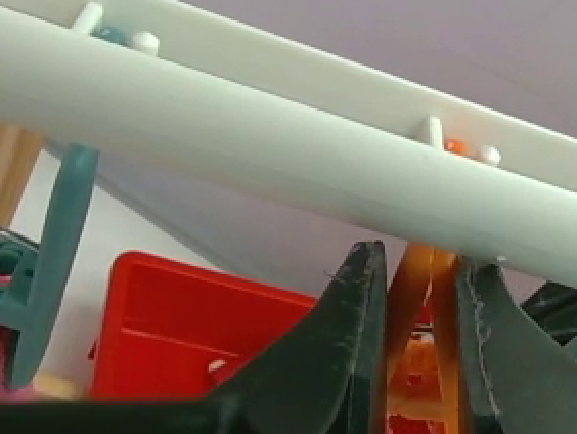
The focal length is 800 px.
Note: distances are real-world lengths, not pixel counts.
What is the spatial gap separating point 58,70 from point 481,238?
2.47 inches

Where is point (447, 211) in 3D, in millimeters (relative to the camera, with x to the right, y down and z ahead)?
(23, -1, 114)

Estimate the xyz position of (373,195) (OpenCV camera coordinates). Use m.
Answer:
(0.012, -0.003, 0.111)

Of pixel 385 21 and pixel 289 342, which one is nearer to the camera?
pixel 289 342

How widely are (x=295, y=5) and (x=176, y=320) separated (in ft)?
0.942

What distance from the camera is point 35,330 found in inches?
5.72

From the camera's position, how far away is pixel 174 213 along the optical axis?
82.3 cm

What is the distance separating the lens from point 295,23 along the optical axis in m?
0.707

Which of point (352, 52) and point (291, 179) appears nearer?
point (291, 179)

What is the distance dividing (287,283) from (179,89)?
29.66 inches

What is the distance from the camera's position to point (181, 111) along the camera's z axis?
0.105 meters

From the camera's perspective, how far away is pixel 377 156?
0.110 meters

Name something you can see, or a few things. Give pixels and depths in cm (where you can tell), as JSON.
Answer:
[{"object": "hanger", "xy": [262, 125]}, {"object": "orange clip", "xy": [422, 373], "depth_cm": 13.7}]

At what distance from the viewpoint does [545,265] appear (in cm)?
12.1

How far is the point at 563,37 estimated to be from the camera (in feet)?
2.060

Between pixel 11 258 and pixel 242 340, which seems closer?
pixel 11 258

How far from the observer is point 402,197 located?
112 mm
